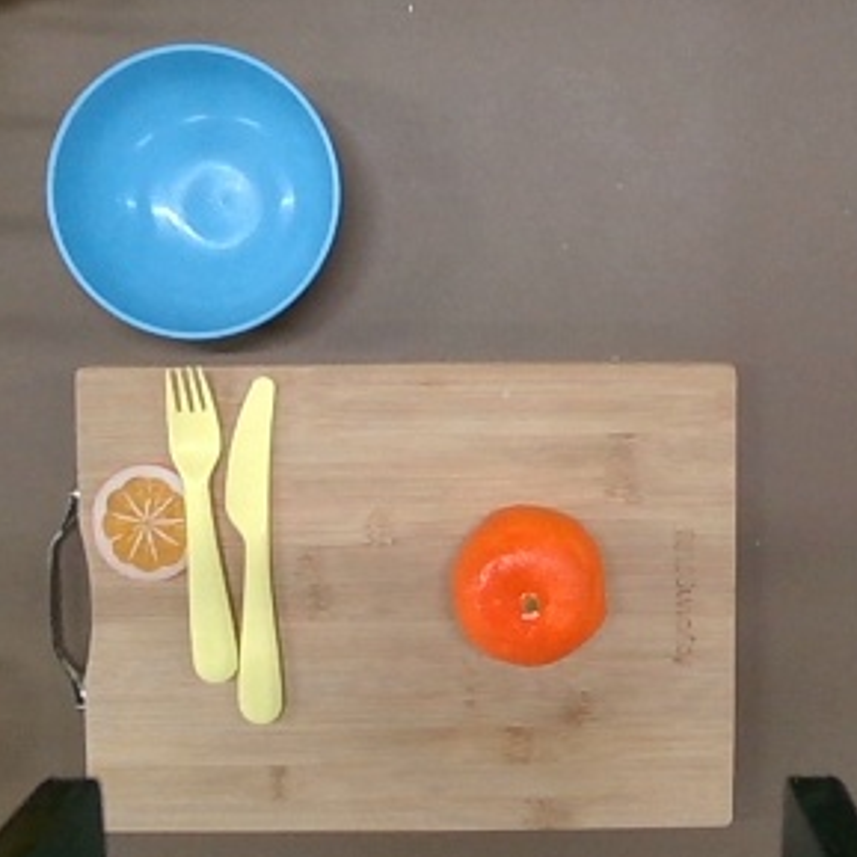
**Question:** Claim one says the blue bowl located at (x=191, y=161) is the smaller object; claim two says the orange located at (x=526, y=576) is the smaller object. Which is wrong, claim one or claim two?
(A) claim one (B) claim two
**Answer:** A

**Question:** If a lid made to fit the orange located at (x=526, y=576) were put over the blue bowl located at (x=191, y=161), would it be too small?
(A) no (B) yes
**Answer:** B

